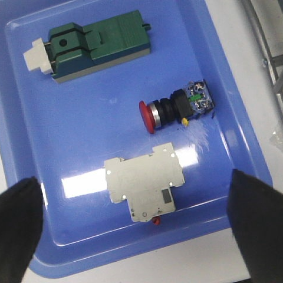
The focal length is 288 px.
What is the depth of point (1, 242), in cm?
8.0
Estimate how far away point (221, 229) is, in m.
0.294
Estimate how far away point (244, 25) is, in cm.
35.8
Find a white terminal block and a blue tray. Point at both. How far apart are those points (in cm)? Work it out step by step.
White terminal block: at (143, 189), depth ≈ 29.3 cm
Blue tray: at (46, 135), depth ≈ 34.9 cm
Offset across the image ≈ 12.6 cm
Depth offset = 34.9 - 29.3 = 5.6 cm
Straight-line distance = √(offset across the image² + depth offset²) = √(12.6² + 5.6²) = 13.8 cm
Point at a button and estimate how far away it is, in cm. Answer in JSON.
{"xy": [173, 108], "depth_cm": 31.6}
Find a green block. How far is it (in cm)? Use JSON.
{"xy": [93, 48], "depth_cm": 32.9}
